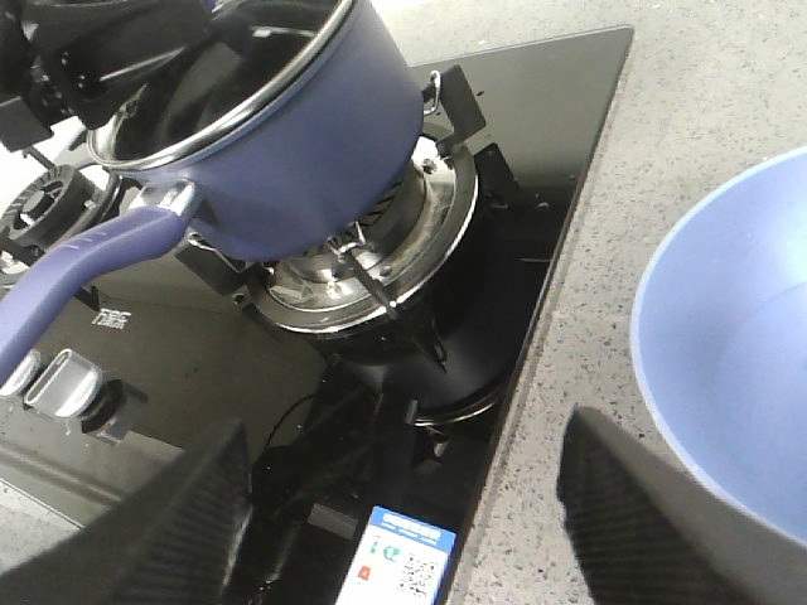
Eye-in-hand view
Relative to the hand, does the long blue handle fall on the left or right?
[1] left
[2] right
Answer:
1
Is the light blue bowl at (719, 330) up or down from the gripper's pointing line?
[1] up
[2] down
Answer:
2
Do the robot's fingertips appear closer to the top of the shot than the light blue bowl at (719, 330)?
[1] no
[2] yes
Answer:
1
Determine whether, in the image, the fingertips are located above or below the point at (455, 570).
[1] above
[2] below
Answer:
1
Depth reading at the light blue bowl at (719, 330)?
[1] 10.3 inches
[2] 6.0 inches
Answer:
1
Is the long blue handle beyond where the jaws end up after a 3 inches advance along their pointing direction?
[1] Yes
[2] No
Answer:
1
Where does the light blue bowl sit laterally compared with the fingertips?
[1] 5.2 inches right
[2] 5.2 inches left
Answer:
1
